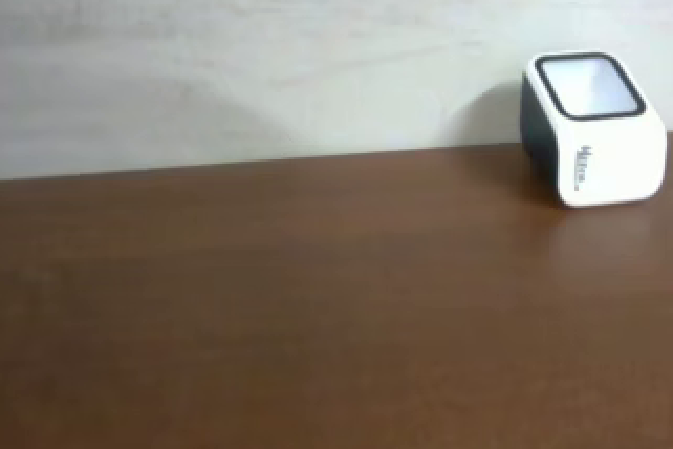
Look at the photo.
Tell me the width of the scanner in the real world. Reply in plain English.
My estimate is 11.9 centimeters.
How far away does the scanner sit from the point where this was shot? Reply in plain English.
The camera is 51.3 centimeters from the scanner.
